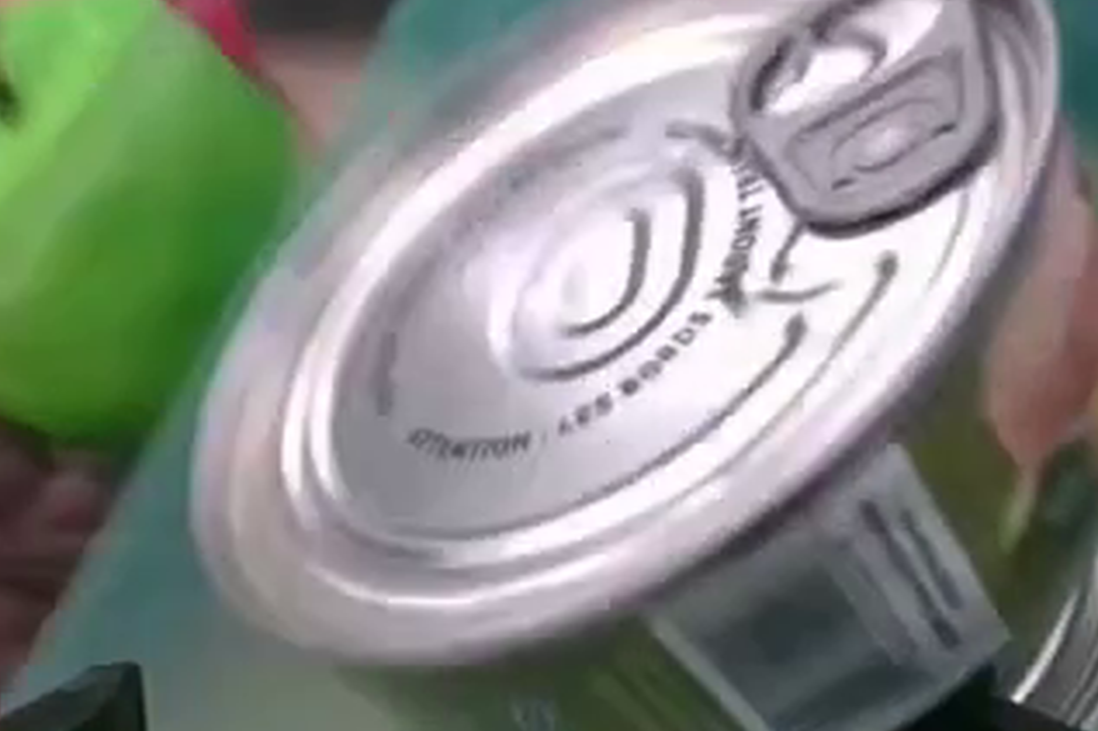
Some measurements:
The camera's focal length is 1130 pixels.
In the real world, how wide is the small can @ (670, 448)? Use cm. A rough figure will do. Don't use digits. Seven centimetres.
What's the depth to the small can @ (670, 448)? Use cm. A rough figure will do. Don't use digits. Eight centimetres.
